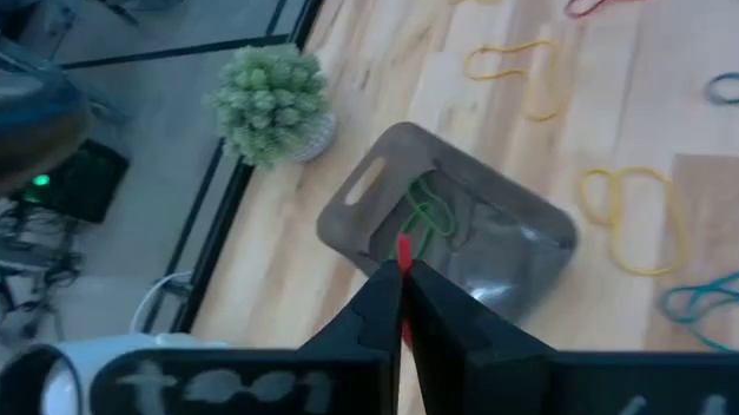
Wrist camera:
### What depth would a depth sensor at the camera report for pixel (223, 254)? In cm, please. Round it.
about 54 centimeters

### please estimate depth for pixel (534, 106)
In cm, please. Round it.
about 39 centimeters

### Tell me which of pixel (47, 226) and pixel (470, 267) is more distant from the lens.
pixel (47, 226)

### how far pixel (534, 106) from pixel (681, 287)
In cm, please. Round it.
about 20 centimeters

### Please report the distance between the lens and pixel (681, 287). In cm, please. Round it.
about 28 centimeters

### In terms of depth, which comes first from the camera: pixel (716, 202) or pixel (213, 192)?
pixel (716, 202)

